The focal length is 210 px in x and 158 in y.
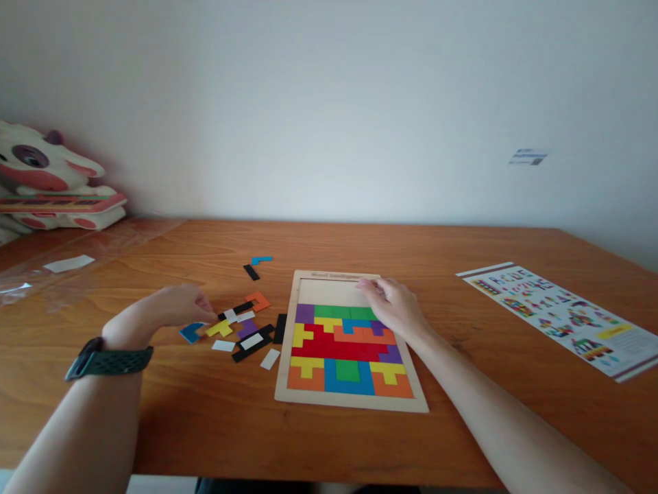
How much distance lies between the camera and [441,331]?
367mm

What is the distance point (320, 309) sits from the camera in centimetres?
36.8

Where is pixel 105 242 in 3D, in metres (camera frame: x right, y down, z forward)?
(-0.590, -0.017, 0.485)

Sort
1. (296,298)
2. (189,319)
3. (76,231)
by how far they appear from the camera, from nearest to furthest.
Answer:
(189,319)
(296,298)
(76,231)

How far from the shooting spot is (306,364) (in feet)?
0.928

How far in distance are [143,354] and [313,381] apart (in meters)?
0.201

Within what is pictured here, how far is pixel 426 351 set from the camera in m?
0.290

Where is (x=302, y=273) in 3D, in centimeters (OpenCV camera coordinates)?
(-5.8, 7.4, 44.5)

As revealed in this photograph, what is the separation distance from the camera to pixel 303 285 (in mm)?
414

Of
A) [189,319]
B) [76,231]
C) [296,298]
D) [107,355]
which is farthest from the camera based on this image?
[76,231]

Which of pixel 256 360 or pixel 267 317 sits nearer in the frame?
pixel 256 360

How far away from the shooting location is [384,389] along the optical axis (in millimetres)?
273

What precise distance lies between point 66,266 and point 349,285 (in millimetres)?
618

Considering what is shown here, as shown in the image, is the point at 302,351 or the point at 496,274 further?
the point at 496,274

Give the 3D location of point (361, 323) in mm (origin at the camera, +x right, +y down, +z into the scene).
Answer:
(49, 164, 354)

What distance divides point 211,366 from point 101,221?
62.0 centimetres

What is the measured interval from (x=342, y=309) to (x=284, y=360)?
13.6 centimetres

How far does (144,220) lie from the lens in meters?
0.627

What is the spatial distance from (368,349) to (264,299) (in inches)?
7.64

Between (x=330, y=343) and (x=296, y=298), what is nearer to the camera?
(x=330, y=343)

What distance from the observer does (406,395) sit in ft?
0.891

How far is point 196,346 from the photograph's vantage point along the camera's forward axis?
0.286 m

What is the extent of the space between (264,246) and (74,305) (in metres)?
0.380
